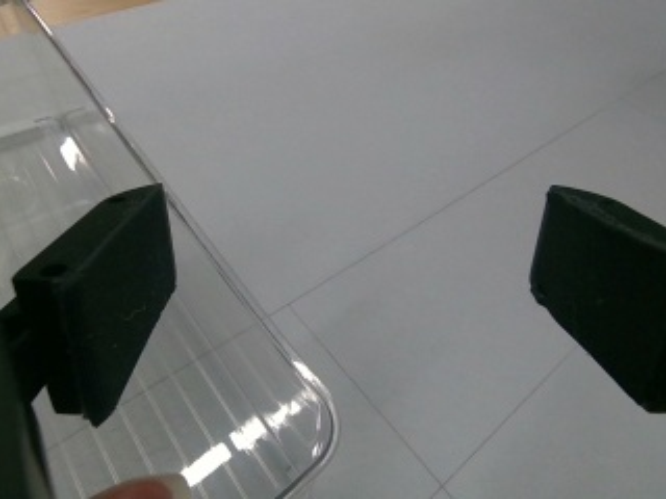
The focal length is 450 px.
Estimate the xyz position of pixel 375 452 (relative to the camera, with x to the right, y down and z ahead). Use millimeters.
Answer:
(15, 73, 163)

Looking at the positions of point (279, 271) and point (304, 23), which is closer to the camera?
point (279, 271)

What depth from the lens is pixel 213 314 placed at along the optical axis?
0.624 ft

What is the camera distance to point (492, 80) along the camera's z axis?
0.338 m

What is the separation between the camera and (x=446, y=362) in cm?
18.8

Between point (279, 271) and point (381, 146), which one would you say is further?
point (381, 146)

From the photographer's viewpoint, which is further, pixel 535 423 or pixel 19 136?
pixel 19 136

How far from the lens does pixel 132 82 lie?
0.294m

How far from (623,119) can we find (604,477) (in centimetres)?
26.0

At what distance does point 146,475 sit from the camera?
14.9cm

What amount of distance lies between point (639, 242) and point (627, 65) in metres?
0.391

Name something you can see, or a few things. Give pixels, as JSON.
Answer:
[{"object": "clear tray", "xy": [227, 414]}]

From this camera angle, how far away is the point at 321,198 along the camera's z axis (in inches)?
9.51

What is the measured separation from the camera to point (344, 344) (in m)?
0.189

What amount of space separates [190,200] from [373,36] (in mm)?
223

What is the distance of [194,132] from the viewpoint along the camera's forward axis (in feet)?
0.876

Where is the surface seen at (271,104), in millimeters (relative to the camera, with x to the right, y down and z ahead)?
(-40, -94, 291)

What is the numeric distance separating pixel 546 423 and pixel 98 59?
1.123 feet
